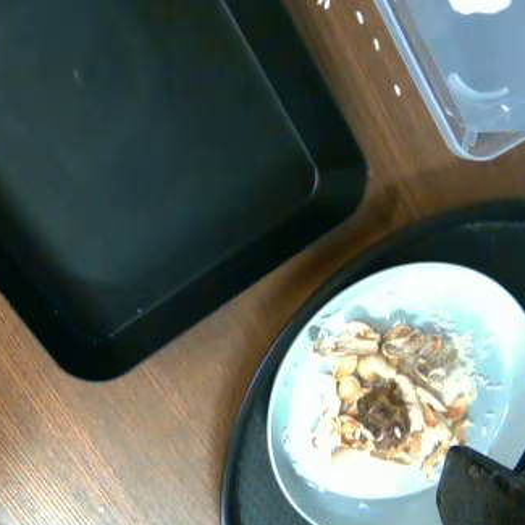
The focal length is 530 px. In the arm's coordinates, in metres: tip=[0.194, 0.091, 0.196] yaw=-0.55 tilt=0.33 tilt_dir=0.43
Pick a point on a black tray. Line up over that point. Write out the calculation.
Black tray: at (115, 134)
Where the gripper would land: (121, 283)
Error right in the picture ~ -0.002 m
Error up in the picture ~ 0.081 m
Picture right, in the arm's axes = (cos(yaw), sin(yaw)) = (cos(-0.55), sin(-0.55)) = (0.853, -0.523)
Picture up, in the arm's axes = (-sin(yaw), cos(yaw)) = (0.523, 0.853)
Move = error right * picture right + error up * picture up = -0.002 * (0.853, -0.523) + 0.081 * (0.523, 0.853) = (0.041, 0.070) m
Goal = tip + move = (0.194, 0.091) + (0.041, 0.070) = (0.235, 0.161) m
Length of the move = sqrt(0.041**2 + 0.070**2) = 0.081 m
Lined up before the move (within 0.02 m)? 0.081 >= 0.02, so no
